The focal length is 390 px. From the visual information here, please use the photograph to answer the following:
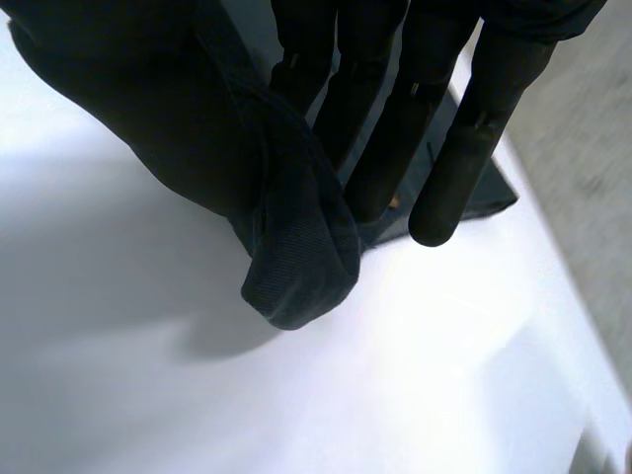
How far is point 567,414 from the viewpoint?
36.8 cm

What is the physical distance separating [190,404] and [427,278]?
193 millimetres

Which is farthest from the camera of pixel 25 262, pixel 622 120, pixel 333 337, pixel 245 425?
pixel 622 120

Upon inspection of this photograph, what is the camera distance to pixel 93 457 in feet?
0.39

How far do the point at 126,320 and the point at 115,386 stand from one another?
22 mm

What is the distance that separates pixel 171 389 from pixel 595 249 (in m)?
0.58

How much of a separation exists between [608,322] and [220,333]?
57.6cm

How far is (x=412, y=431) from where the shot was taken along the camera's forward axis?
21.4cm

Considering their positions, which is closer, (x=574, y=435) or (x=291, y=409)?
(x=291, y=409)

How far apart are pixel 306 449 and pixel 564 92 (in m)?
0.58

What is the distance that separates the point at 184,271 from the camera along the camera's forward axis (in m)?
0.16

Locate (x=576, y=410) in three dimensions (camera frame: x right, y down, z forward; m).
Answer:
(0.266, 0.178, 0.388)

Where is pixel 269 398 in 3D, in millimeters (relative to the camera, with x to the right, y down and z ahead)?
(-18, 70, 164)

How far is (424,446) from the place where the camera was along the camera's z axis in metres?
0.22

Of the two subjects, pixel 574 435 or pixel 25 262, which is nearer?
pixel 25 262

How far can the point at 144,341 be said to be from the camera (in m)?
0.14

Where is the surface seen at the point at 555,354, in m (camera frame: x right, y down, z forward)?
(0.258, 0.128, 0.409)

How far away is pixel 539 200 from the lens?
0.57 meters

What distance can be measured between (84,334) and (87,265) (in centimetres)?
2.4

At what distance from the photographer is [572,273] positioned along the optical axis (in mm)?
547

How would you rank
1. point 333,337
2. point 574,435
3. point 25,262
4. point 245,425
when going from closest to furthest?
point 25,262, point 245,425, point 333,337, point 574,435

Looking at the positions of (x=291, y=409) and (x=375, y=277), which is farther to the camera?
(x=375, y=277)

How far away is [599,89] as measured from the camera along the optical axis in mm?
505
